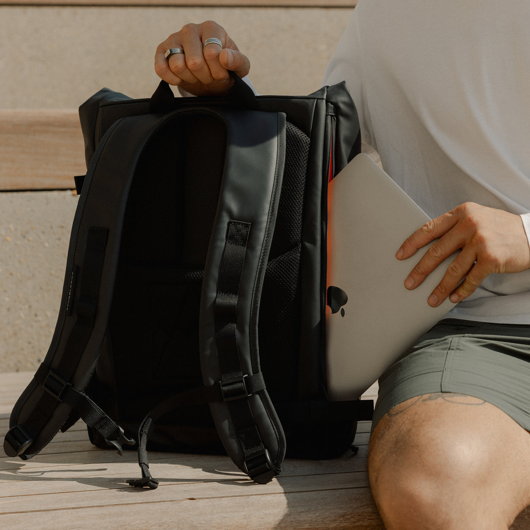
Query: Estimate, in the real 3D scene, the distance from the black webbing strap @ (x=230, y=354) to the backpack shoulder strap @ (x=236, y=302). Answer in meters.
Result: approx. 0.056 m
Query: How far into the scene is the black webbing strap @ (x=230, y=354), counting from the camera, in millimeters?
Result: approx. 825 mm
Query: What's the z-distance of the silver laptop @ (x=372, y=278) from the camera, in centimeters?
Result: approx. 88.0 cm
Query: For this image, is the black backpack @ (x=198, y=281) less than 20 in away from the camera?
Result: no
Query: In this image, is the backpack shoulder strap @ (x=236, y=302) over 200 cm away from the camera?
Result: no
